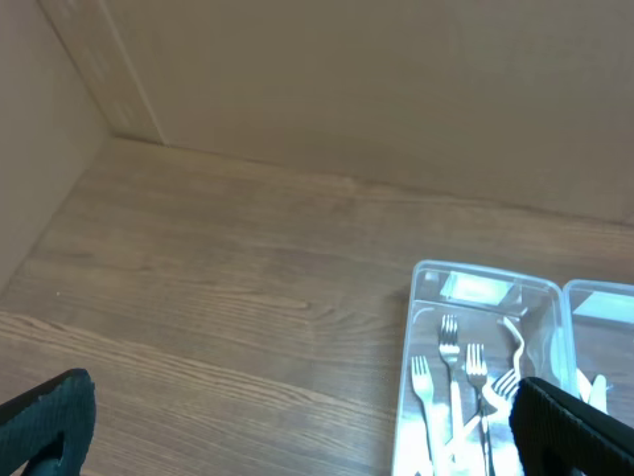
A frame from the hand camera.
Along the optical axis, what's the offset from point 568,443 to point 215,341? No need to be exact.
Roughly 54 cm.
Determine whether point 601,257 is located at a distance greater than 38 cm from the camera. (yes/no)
Yes.
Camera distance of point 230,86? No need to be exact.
Roughly 65 cm.
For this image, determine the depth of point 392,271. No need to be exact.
Roughly 67 cm.
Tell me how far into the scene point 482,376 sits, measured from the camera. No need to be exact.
Roughly 58 cm.
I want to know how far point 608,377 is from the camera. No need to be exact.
Roughly 58 cm.
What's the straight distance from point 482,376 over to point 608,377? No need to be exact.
Roughly 17 cm.
